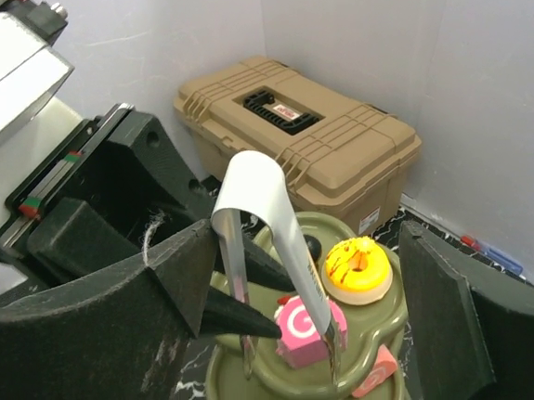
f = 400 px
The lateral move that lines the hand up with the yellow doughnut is 0.038 m right.
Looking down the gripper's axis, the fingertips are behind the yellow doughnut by 0.094 m.
